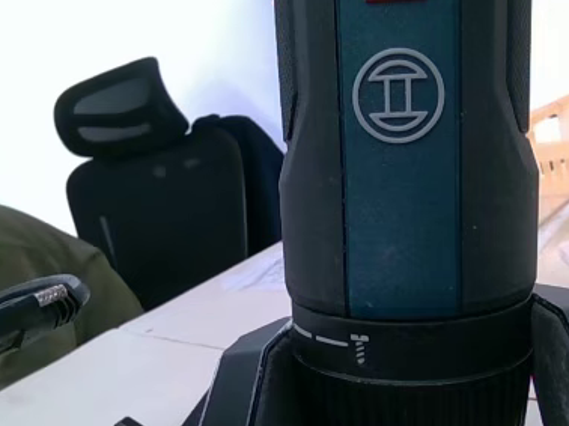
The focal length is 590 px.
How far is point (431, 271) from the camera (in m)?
0.076
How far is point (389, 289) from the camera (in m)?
0.077
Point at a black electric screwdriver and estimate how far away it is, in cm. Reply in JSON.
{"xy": [410, 178], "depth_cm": 7.4}
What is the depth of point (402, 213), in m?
0.075
